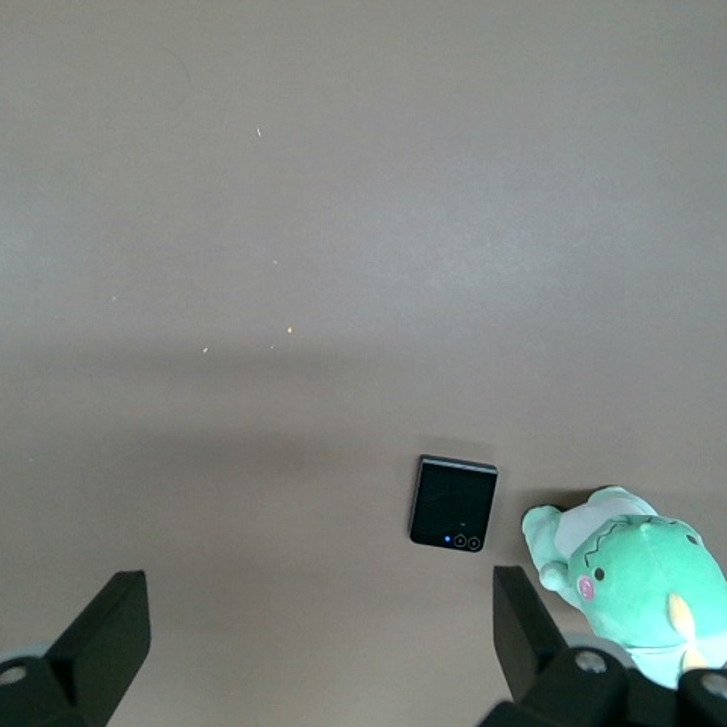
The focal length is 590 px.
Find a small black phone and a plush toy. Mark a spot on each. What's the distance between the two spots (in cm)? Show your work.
Small black phone: at (455, 488), depth ≈ 53.9 cm
Plush toy: at (633, 568), depth ≈ 38.7 cm
Offset in the image plane ≈ 9.7 cm
Depth offset = 53.9 - 38.7 = 15.2 cm
Total distance = √(offset in the image plane² + depth offset²) = √(9.7² + 15.2²) = 18.0 cm
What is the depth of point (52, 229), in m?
0.539
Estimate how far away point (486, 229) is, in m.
0.522
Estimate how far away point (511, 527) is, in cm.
55.3
